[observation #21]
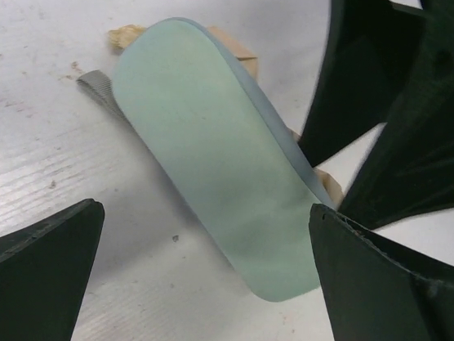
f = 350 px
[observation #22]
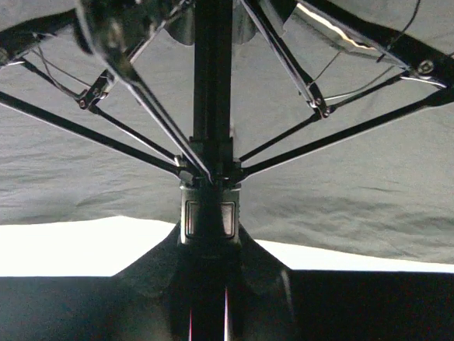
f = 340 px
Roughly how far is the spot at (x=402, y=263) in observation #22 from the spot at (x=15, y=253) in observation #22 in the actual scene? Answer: Somewhere around 47.0cm.
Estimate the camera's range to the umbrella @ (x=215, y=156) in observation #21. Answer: 18.6cm.
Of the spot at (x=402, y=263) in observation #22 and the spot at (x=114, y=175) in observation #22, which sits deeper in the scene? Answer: Probably the spot at (x=402, y=263) in observation #22.
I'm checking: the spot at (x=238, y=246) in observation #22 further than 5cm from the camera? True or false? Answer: true
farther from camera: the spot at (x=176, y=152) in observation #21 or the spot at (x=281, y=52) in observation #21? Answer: Farther: the spot at (x=281, y=52) in observation #21
